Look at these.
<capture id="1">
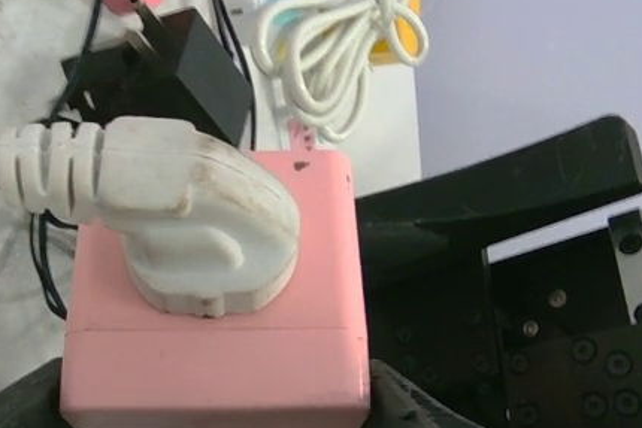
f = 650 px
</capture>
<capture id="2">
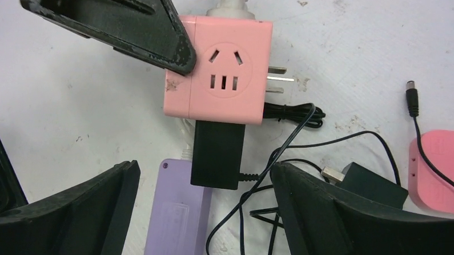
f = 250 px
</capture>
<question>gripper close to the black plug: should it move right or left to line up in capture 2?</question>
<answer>Right</answer>
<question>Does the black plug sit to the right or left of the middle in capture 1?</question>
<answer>Left</answer>
